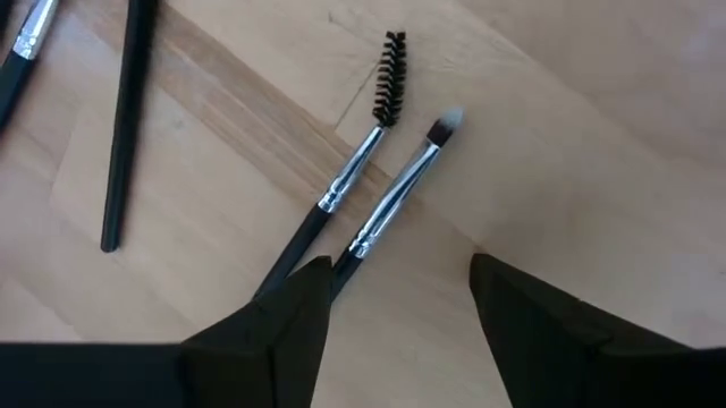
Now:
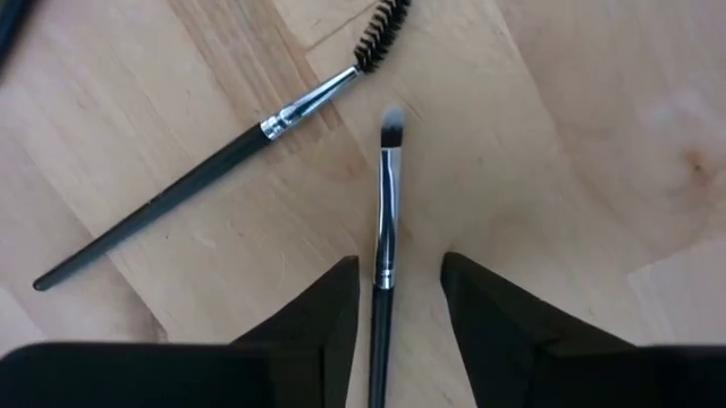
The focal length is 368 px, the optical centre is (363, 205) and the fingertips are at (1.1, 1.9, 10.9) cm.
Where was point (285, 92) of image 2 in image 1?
[328, 169]
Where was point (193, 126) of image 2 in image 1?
[267, 225]
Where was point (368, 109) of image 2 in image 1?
[404, 155]
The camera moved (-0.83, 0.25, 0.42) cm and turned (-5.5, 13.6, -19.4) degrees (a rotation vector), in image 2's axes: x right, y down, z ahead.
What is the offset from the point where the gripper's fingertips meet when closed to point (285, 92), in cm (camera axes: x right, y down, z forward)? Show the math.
Same point in image 1: (328, 169)
Lens distortion: small
Corrected for the turn = (328, 169) rotated by (5.5, -13.6, 19.4) degrees = (258, 105)
Parallax in x = 258 - 285 = -27 px
Pixels from centre = 258 - 363 = -105 px
Depth = (focal length × move right - pixels from centre × move ahead) / parallax = (368 × (-0.83) - (-105) × 0.42) / (-27) = (-305.44 - (-44.1)) / (-27) = -261.34 / (-27) = 9.7 cm
Right of the camera = (x - centre x) × depth / focal length = (285 - 363) × 9.7 / 368 = -2.1 cm
Down from the camera = (y - centre y) × depth / focal length = (92 - 205) × 9.7 / 368 = -3.0 cm
Offset = (right, down, depth) - fingertips = (-2.1, -3.0, 9.7) - (1.1, 1.9, 10.9) = (-3.2, -4.9, -1.2) cm
Would closing now pinch that exact spot? no
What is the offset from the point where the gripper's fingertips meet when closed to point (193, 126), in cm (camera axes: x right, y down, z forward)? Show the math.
Same point in image 1: (267, 225)
Lens distortion: small
Corrected for the turn = (267, 225) rotated by (5.5, -13.6, 19.4) degrees = (172, 138)
Parallax in x = 172 - 193 = -21 px
Pixels from centre = 172 - 363 = -191 px
Depth = (focal length × move right - pixels from centre × move ahead) / parallax = (368 × (-0.83) - (-191) × 0.42) / (-21) = (-305.44 - (-80.22)) / (-21) = -225.22 / (-21) = 10.7 cm
Right of the camera = (x - centre x) × depth / focal length = (193 - 363) × 10.7 / 368 = -4.9 cm
Down from the camera = (y - centre y) × depth / focal length = (126 - 205) × 10.7 / 368 = -2.3 cm
Offset = (right, down, depth) - fingertips = (-4.9, -2.3, 10.7) - (1.1, 1.9, 10.9) = (-6.0, -4.2, -0.2) cm
Would closing now pinch that exact spot? no
